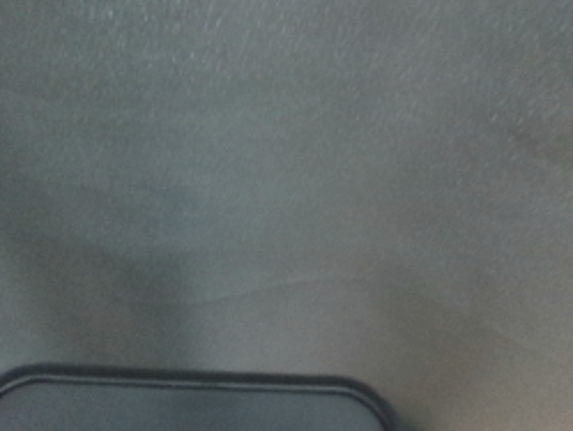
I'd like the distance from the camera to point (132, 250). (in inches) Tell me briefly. The camera is separated from point (132, 250) by 12.6 inches.
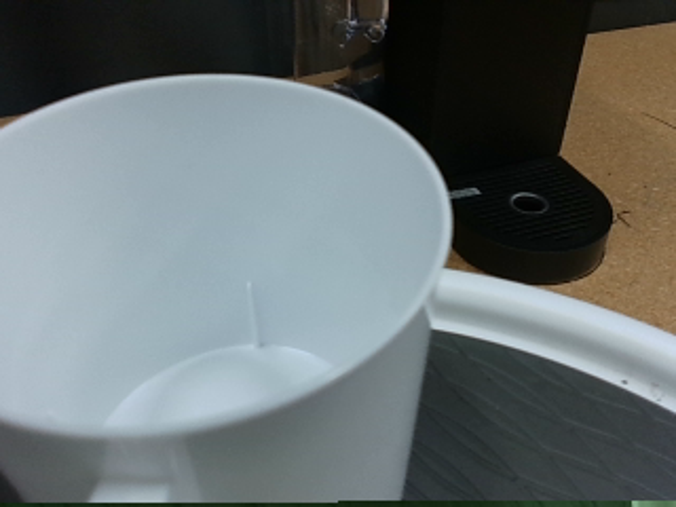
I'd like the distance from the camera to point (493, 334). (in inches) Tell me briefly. The camera is separated from point (493, 334) by 6.9 inches.
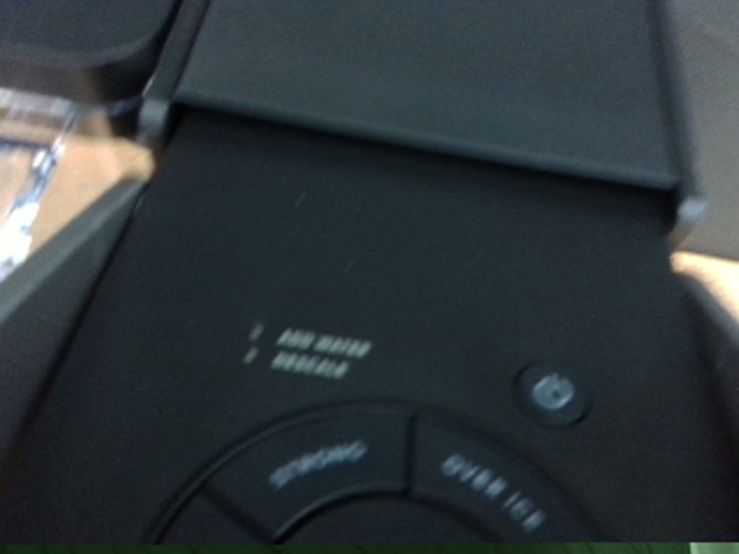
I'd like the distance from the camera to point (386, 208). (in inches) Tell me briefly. The camera is separated from point (386, 208) by 5.3 inches.
